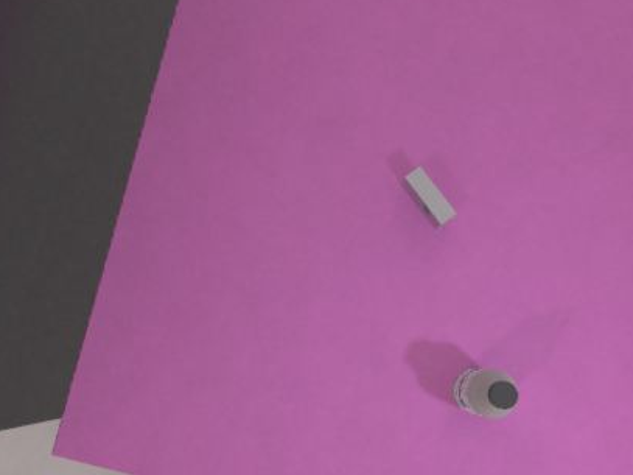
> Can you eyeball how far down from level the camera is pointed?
81 degrees
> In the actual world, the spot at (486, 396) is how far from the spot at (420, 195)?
0.271 metres
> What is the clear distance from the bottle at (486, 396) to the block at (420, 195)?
0.184 metres
